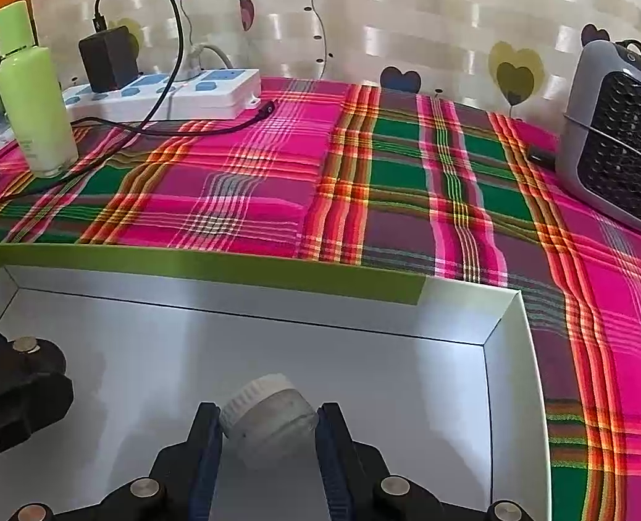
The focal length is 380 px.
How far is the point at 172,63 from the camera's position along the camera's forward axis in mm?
434

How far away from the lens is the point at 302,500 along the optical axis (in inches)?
4.08

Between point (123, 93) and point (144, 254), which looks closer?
point (144, 254)

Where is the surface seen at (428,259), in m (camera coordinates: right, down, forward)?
(0.053, -0.002, 0.183)

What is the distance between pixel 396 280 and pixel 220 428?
7.6 centimetres

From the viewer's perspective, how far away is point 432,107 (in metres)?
0.343

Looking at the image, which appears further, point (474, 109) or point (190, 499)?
point (474, 109)

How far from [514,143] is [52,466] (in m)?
0.396

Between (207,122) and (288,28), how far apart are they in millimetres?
175

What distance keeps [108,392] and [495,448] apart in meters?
0.149

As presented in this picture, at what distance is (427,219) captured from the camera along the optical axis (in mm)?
208

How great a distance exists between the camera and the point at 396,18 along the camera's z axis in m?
0.341

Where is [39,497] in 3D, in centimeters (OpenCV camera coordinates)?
(-10.1, 8.4, 9.0)

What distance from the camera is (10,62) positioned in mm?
179

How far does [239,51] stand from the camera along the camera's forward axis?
15.83 inches

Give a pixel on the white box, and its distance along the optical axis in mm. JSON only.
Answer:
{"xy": [509, 338], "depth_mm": 125}

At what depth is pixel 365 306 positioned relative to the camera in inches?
5.52

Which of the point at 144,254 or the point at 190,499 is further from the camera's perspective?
the point at 144,254
